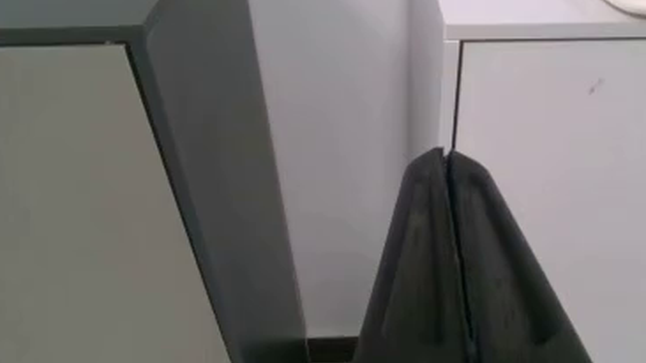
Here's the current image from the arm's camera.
- Identify the one closer to the camera: the surface at (200,115) or the surface at (318,200). Answer in a sentence.
- When the surface at (200,115) and the surface at (318,200) are compared by distance to the camera, the closer is the surface at (200,115).
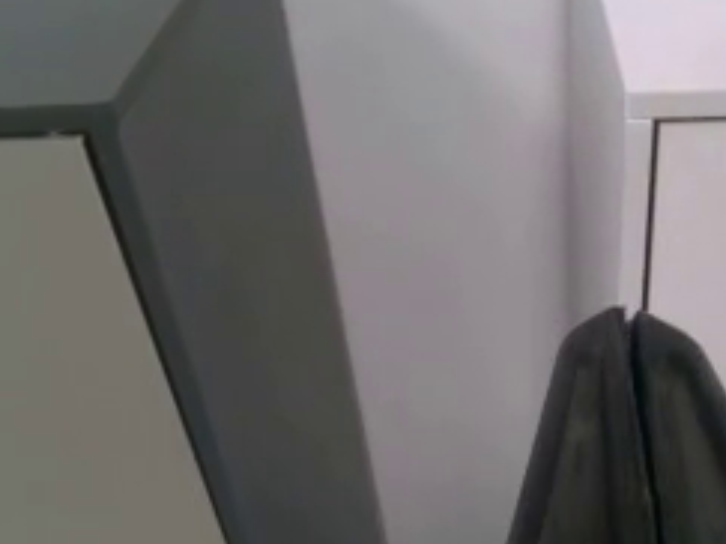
- Identify the one closer to the camera: the surface at (37,61) or the surface at (524,264). Answer in a sentence.
- When the surface at (37,61) and the surface at (524,264) are compared by distance to the camera, the closer is the surface at (37,61).
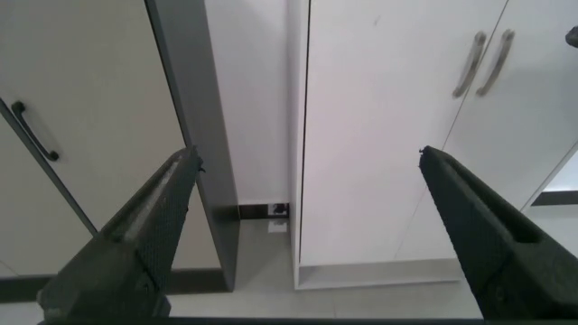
- Identify the one closer to the camera: the surface at (517,98) or the surface at (404,19). Answer in a sentence.
- When the surface at (517,98) and the surface at (404,19) are compared by distance to the camera, the closer is the surface at (404,19).
